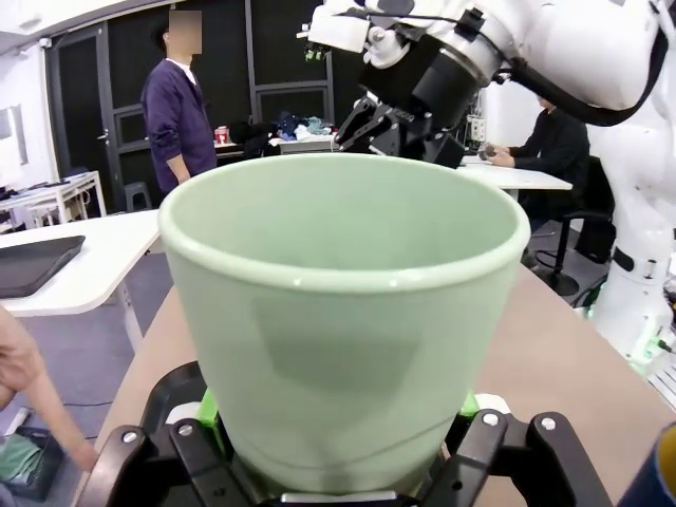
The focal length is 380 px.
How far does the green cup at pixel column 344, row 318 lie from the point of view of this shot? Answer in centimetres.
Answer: The camera is 5.7 centimetres from the green cup at pixel column 344, row 318.
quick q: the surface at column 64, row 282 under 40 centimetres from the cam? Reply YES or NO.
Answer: NO
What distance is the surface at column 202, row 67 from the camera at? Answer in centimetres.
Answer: The depth is 371.3 centimetres.
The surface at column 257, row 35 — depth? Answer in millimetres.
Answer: 3712 millimetres or so.
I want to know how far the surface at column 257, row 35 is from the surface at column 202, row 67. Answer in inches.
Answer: About 27.9 inches, straight-line.
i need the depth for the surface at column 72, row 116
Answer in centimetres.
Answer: Depth: 355.9 centimetres.
